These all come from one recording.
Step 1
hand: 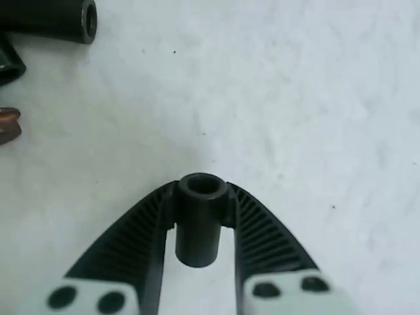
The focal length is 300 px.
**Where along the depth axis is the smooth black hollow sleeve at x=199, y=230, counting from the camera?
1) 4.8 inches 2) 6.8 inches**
1

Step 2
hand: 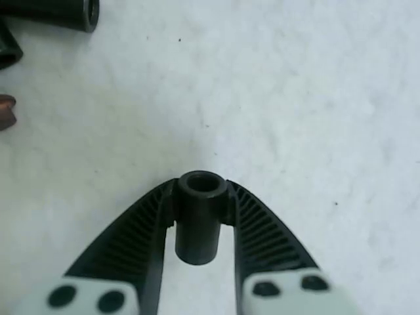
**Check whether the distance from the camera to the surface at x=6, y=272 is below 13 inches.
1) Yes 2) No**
1

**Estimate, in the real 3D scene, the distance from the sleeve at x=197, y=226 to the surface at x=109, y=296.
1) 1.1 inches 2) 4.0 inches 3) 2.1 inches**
3

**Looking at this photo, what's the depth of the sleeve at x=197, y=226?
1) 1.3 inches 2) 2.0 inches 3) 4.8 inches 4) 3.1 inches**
3

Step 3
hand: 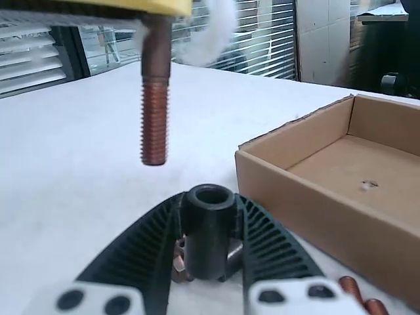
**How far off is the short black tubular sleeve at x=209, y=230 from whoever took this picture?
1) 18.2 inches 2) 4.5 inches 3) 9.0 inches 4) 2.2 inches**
2

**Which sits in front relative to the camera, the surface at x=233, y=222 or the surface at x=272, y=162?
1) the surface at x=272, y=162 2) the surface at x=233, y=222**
2

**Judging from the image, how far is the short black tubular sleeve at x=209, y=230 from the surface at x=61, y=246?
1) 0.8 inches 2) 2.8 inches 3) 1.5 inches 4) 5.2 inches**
4

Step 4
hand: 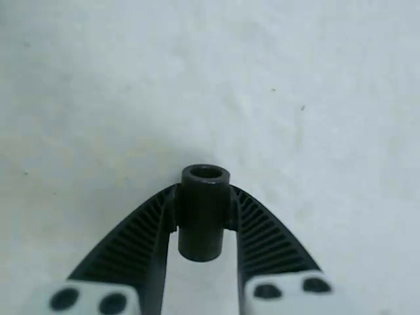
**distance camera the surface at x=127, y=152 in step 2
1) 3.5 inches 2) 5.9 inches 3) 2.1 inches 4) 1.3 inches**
2

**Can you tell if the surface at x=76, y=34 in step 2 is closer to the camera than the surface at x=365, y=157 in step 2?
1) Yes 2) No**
1

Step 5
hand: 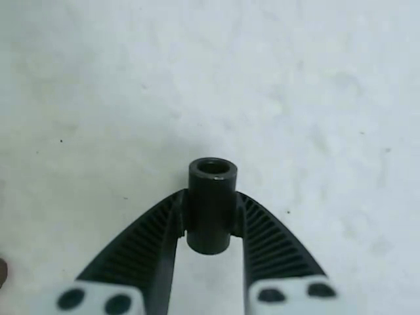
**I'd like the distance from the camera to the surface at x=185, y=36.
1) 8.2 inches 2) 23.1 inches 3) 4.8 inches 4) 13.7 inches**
3

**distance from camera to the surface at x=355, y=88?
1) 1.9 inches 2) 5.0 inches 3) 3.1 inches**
2

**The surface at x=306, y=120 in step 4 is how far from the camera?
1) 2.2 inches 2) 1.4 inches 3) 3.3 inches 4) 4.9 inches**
4

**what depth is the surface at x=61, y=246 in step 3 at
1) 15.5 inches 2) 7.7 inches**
2

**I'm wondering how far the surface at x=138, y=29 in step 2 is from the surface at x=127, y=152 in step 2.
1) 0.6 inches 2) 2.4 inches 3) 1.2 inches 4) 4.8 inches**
2

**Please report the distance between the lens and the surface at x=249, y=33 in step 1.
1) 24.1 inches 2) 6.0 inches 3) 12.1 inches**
2

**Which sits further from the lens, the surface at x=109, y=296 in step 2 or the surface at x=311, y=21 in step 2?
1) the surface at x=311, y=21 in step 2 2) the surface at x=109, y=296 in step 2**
1

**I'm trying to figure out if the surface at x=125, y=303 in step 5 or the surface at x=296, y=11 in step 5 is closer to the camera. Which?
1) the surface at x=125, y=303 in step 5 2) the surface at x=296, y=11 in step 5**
1

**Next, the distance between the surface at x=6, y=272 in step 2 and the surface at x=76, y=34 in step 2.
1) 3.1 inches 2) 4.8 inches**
2

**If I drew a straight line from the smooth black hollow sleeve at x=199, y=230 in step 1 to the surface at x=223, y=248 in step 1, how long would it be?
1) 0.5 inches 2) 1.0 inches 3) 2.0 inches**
3

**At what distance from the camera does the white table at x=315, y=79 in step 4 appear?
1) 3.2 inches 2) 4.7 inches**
2

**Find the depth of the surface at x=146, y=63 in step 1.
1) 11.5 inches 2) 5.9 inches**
2

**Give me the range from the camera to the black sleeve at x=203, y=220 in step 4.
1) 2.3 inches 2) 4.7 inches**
2

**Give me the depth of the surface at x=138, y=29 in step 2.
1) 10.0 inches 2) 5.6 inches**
2

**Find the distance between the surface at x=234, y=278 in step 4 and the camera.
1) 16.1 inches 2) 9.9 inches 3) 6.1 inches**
3

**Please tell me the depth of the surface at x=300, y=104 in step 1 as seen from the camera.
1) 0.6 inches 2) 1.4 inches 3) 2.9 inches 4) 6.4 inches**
4

